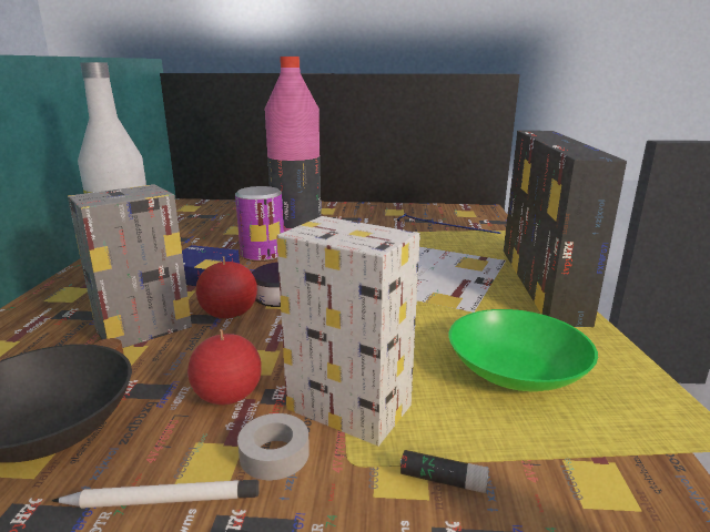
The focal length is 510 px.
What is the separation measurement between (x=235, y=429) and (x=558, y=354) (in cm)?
34.1

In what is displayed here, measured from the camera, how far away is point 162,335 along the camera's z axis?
60.1 cm

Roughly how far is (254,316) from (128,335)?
14.9 centimetres

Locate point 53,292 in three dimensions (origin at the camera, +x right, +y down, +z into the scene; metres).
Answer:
(-0.425, 0.037, 0.718)

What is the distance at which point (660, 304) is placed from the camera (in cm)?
168.3

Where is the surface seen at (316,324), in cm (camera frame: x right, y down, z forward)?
(-3.2, 4.8, 41.8)

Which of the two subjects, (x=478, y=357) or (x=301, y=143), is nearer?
(x=478, y=357)

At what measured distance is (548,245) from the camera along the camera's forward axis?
2.069 feet

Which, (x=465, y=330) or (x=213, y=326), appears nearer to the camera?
(x=465, y=330)

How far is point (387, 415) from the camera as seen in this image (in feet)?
1.42

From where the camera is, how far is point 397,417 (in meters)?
0.45

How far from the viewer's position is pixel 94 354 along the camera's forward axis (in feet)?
1.62

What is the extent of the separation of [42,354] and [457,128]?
0.90 metres

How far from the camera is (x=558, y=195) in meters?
0.60

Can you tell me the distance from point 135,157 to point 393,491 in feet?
1.68

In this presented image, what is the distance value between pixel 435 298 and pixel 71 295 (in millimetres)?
505

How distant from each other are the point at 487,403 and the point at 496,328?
0.400ft

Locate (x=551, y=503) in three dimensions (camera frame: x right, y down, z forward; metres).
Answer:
(0.145, 0.175, 0.373)

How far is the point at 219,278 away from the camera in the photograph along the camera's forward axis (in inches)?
23.95

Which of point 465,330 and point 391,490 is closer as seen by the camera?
point 391,490

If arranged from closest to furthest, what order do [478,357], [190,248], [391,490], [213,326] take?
[391,490]
[478,357]
[213,326]
[190,248]

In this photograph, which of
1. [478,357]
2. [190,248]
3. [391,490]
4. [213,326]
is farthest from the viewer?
[190,248]

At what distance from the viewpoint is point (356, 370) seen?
0.41 metres
